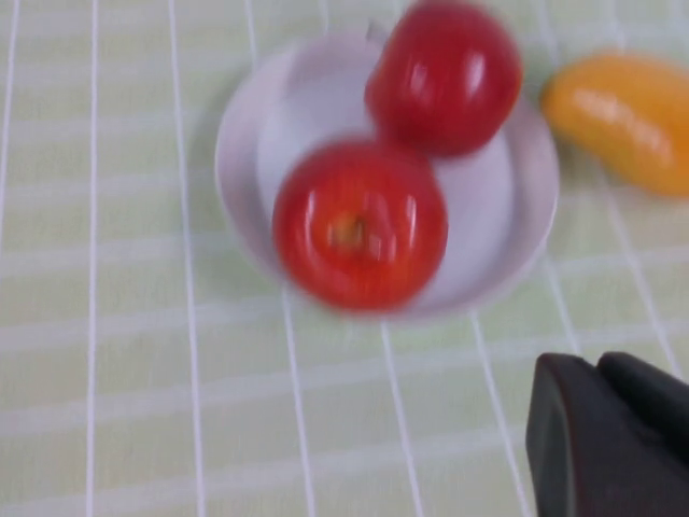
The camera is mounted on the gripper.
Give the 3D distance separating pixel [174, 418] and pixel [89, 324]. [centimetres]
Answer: 6.8
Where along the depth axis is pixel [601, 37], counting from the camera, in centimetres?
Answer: 44.0
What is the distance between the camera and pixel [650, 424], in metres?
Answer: 0.088
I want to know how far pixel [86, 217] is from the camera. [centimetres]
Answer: 35.9
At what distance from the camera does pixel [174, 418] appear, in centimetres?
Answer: 31.1
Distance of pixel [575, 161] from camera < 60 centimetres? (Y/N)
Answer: Y.
